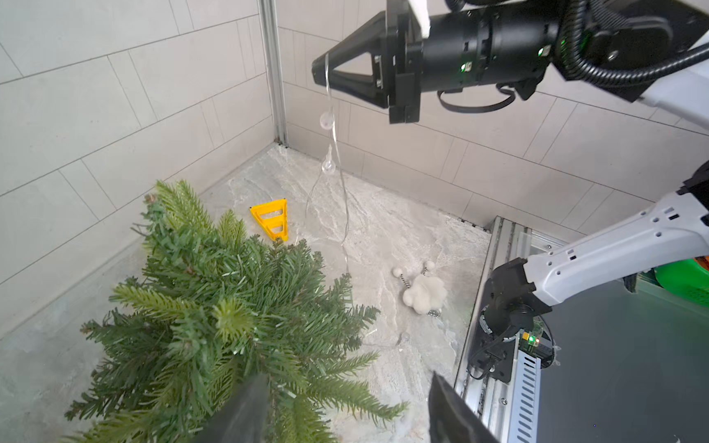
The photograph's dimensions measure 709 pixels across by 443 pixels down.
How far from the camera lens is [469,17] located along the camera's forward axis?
0.231 metres

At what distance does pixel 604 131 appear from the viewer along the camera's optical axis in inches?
21.78

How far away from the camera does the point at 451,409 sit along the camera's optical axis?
7.4 cm

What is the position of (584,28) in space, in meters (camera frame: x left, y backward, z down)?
(-0.165, -0.205, -0.130)

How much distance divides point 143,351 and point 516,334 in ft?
1.922

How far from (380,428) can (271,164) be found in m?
0.684

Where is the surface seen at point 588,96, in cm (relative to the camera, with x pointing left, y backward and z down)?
(-43.9, -53.3, -21.9)

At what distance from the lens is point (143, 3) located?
0.493 meters

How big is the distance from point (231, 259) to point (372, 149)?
25.78 inches

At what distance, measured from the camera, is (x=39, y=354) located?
0.439 metres

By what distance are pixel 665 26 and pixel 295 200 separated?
2.162 ft

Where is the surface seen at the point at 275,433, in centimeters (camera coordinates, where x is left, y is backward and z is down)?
(5.6, -18.9, 14.0)

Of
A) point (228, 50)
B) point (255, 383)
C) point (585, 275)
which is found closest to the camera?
point (255, 383)

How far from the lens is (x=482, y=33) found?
0.753 ft

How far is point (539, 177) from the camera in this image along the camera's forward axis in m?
0.654

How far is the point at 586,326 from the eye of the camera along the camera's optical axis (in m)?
0.561

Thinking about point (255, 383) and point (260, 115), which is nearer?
point (255, 383)

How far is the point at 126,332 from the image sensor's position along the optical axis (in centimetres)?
22.0

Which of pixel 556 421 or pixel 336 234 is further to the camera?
pixel 336 234

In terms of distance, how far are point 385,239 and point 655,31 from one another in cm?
52.4

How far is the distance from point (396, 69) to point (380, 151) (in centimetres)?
57.5

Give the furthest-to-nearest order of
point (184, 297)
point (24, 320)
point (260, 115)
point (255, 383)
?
1. point (260, 115)
2. point (24, 320)
3. point (184, 297)
4. point (255, 383)

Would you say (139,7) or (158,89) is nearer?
(139,7)
